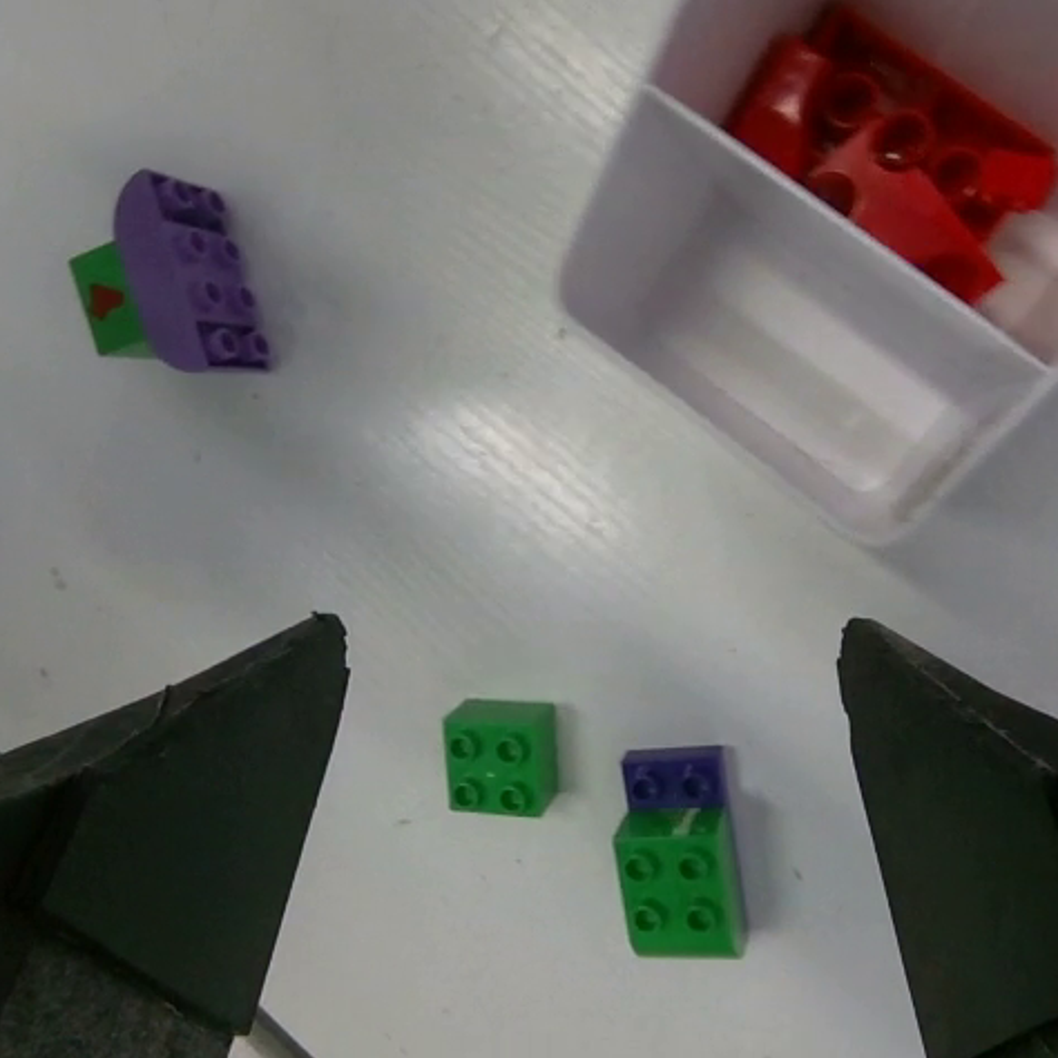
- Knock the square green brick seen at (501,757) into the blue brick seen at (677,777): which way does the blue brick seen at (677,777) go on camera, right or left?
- right
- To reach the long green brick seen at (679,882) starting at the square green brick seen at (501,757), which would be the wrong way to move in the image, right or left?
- left
